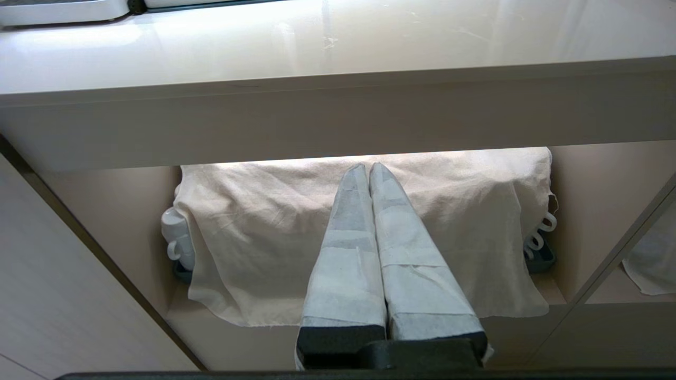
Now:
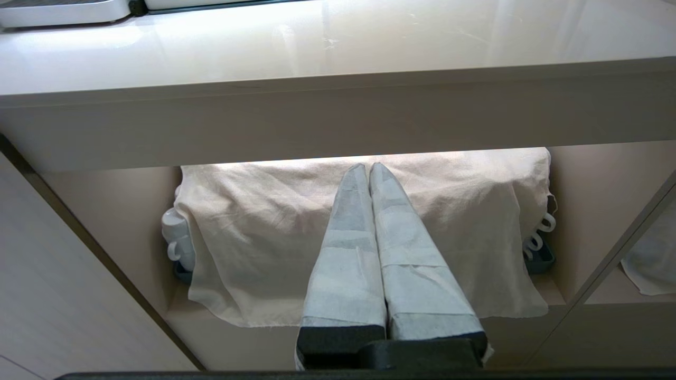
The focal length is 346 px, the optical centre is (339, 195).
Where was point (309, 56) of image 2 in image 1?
[309, 55]
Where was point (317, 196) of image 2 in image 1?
[317, 195]
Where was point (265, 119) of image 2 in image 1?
[265, 118]
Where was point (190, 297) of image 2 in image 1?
[190, 297]
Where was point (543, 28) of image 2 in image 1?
[545, 27]
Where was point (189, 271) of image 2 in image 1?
[189, 270]
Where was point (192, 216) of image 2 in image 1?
[192, 215]
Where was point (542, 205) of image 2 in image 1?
[543, 204]
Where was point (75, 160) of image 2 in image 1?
[74, 159]
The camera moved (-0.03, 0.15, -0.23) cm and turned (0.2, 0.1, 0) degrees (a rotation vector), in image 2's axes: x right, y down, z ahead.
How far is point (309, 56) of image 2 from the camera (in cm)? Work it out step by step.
Match in image 1: (309, 55)
Lens distortion: small
Corrected for the turn = (309, 55) rotated by (-0.2, -0.1, 0) degrees = (308, 56)
Parallax in x = 308 - 309 = -1 px, too small to triangulate
Depth ≈ 36.8 cm
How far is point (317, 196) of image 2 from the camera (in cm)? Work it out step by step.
Match in image 1: (317, 195)
Lens distortion: small
Corrected for the turn = (317, 195) rotated by (-0.2, -0.1, 0) degrees = (316, 196)
Parallax in x = 316 - 317 = -1 px, too small to triangulate
Depth ≈ 65.5 cm
